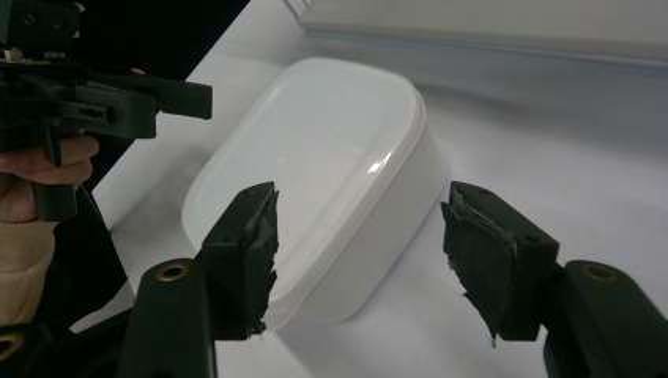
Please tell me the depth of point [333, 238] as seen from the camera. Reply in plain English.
Measured from the camera, point [333, 238] is 13.6 cm away.
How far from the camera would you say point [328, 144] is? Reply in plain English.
Looking through the camera, point [328, 144] is about 16.0 cm away.
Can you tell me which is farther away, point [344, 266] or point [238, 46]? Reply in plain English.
In this photo, of point [344, 266] and point [238, 46], the more distant one is point [238, 46].
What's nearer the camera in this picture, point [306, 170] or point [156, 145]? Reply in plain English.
In the depth comparison of point [306, 170] and point [156, 145], the closer one is point [306, 170].
